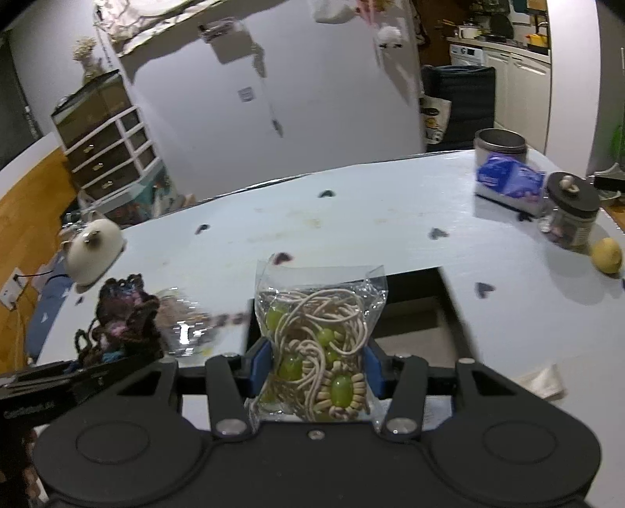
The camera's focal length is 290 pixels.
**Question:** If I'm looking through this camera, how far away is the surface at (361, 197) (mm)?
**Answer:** It's about 499 millimeters away.

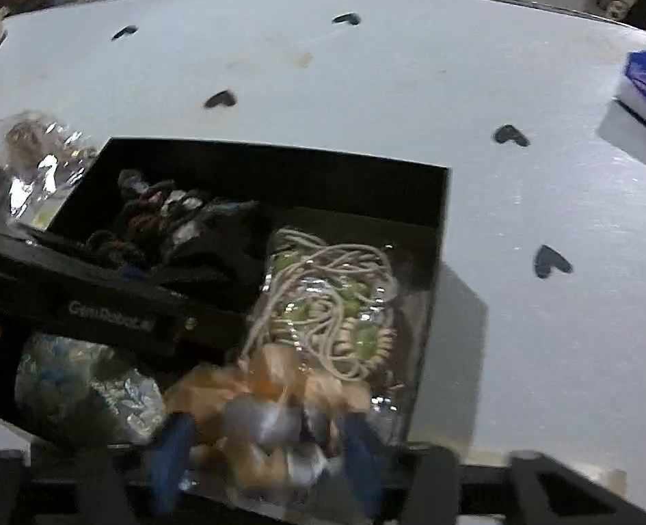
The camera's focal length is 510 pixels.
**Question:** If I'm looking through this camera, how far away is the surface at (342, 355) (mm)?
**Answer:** It's about 224 millimeters away.

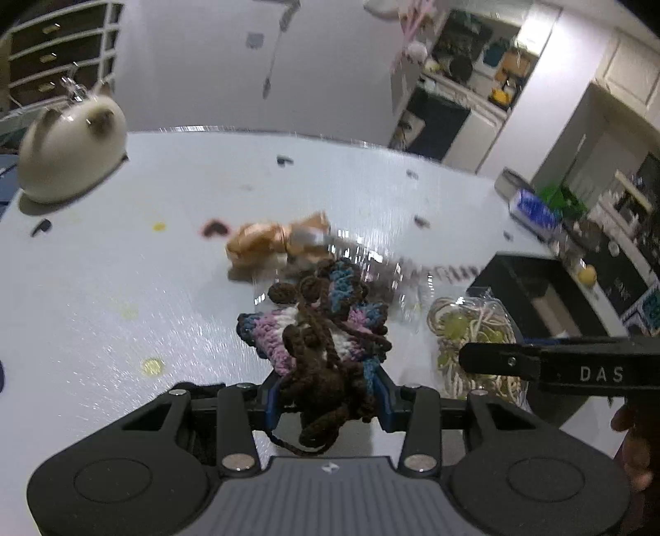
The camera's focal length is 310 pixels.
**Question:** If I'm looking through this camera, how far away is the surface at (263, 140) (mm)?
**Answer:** It's about 464 millimeters away.

